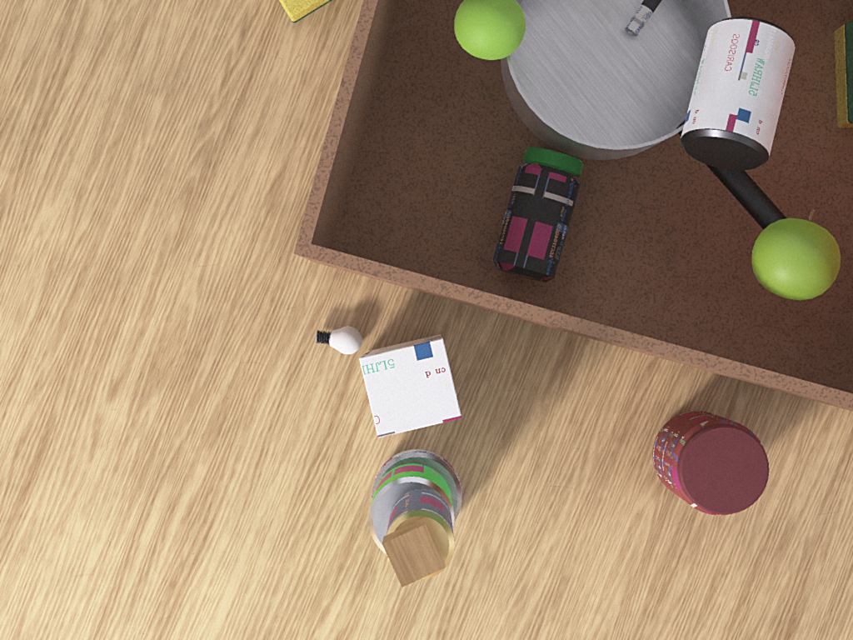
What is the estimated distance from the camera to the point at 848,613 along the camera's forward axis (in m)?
1.349

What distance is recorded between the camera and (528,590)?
134.9cm

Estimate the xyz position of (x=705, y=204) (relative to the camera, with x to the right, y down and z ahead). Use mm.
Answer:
(268, -110, 1343)

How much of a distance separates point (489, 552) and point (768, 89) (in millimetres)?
508

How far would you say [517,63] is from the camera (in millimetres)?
1338

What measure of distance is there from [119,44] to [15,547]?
49.3 cm

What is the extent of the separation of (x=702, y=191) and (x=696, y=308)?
0.369 ft

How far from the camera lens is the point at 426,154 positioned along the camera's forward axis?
1342 millimetres

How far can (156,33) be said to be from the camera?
134.4 centimetres

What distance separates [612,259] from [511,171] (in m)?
0.129

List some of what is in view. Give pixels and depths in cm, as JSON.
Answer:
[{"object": "battery", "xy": [641, 16], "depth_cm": 132.3}, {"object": "jar", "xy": [538, 214], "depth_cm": 128.2}]

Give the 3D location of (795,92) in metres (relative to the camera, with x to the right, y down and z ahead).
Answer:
(0.354, -0.217, 1.342)

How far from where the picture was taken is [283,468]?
134.8cm

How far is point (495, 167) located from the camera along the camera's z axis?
1.342 metres

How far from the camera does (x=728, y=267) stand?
1.343 m
